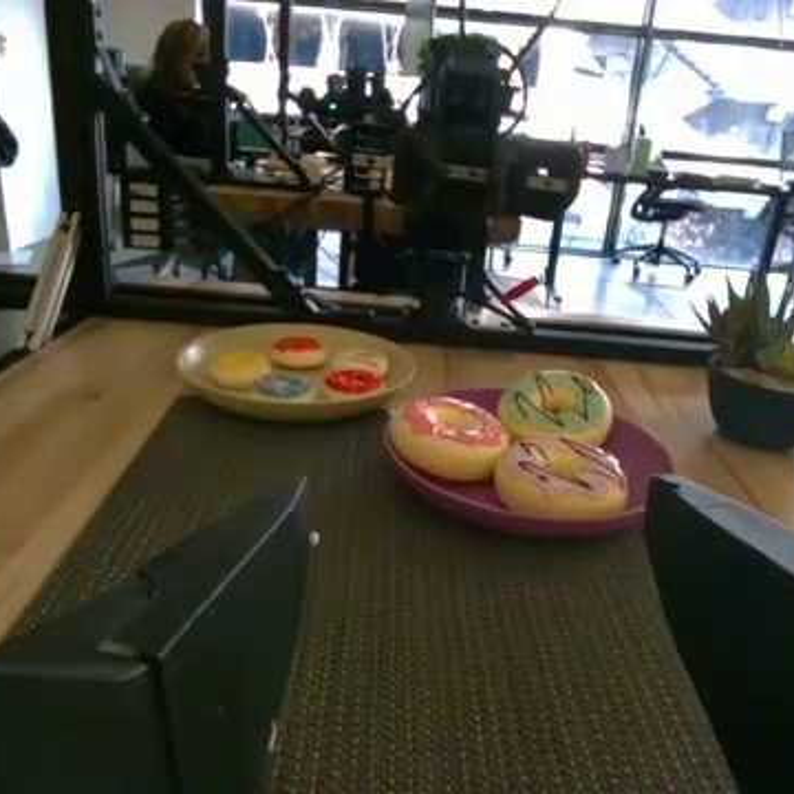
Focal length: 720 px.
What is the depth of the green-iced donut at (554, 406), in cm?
52.7
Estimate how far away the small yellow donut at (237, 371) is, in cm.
57.6
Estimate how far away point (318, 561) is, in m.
0.390
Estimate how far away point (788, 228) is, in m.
3.888
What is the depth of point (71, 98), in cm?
66.3
